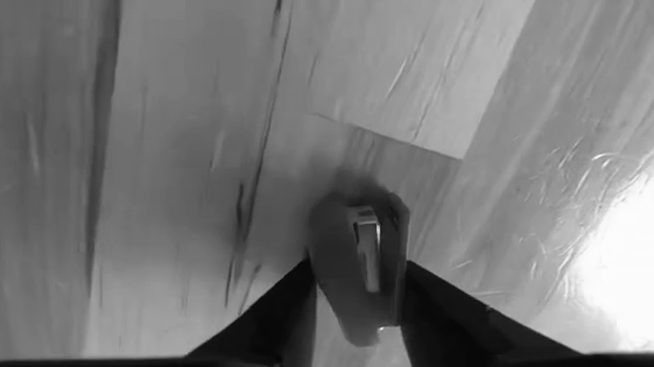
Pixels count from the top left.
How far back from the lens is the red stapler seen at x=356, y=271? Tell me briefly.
Measured from the camera, the red stapler seen at x=356, y=271 is 0.092 m away.
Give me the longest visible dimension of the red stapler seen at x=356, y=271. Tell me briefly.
Measured end to end, the red stapler seen at x=356, y=271 is approximately 0.040 m.
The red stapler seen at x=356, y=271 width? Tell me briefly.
The real-world width of the red stapler seen at x=356, y=271 is close to 0.023 m.
